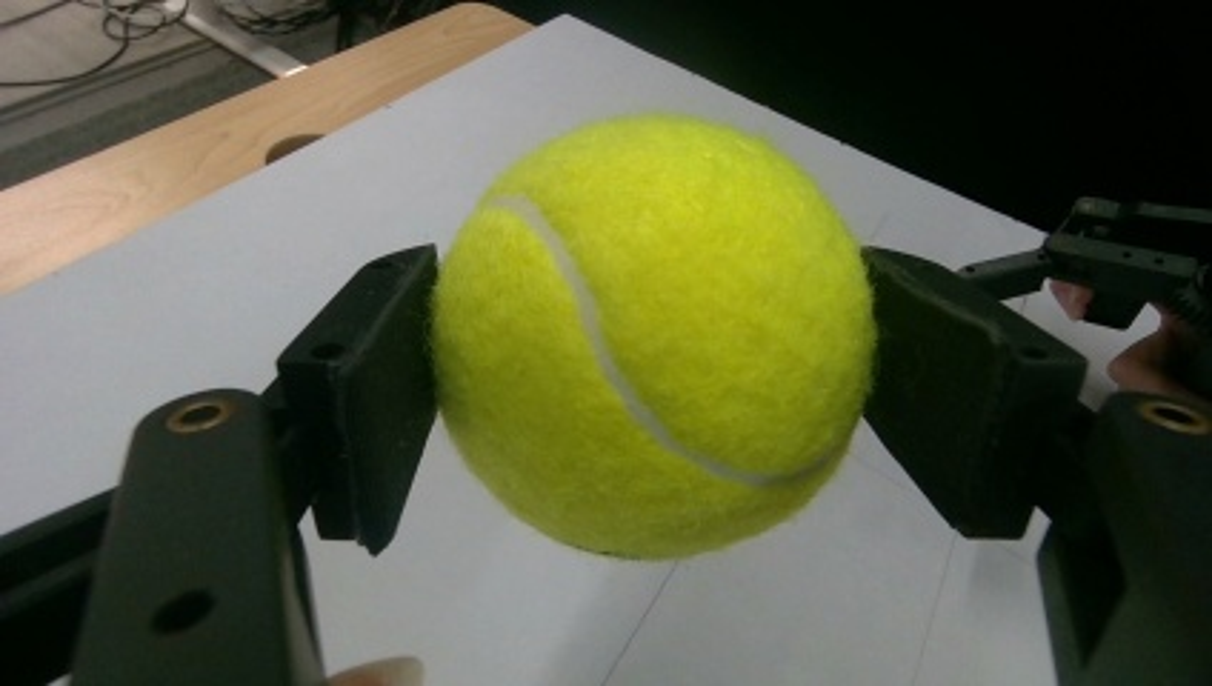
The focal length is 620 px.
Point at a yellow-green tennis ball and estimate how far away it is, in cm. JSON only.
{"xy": [653, 327], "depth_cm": 7.8}
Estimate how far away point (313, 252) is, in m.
0.309
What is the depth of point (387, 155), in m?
0.366
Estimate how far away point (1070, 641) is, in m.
0.068
